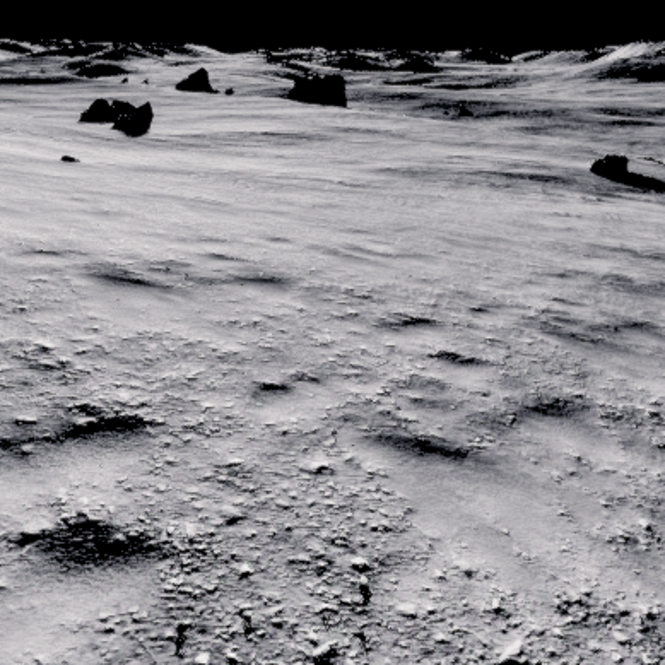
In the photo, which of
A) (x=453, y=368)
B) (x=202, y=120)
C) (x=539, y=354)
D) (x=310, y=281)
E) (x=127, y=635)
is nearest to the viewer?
(x=127, y=635)

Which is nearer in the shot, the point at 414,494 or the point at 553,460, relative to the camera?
the point at 414,494

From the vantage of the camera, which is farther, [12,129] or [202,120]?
[202,120]

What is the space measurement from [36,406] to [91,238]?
486 cm

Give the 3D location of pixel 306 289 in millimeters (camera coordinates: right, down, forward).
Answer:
(-337, -636, 7622)

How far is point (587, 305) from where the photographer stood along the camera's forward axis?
30.6ft

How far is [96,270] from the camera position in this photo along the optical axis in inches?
269

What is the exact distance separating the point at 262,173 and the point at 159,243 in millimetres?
14864

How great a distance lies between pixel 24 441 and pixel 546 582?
333 cm

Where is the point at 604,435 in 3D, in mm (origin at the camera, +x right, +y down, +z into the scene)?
(2571, 936, 5169)

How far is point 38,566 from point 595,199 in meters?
25.4

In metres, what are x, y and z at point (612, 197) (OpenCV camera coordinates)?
(13.38, -6.48, 24.64)

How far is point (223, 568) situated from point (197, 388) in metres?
1.84

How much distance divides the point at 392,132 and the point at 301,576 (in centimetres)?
4818

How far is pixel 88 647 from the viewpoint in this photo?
2.61 meters

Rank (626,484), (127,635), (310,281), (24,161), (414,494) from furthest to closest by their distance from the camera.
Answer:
(24,161), (310,281), (626,484), (414,494), (127,635)

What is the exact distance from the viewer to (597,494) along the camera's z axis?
431 centimetres

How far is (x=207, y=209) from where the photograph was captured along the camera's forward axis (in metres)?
12.0

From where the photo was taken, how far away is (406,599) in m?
3.12

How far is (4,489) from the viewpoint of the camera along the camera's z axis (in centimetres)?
333

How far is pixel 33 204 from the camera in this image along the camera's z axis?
970 cm

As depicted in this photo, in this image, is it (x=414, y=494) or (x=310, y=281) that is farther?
(x=310, y=281)

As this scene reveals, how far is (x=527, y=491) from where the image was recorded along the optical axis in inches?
165
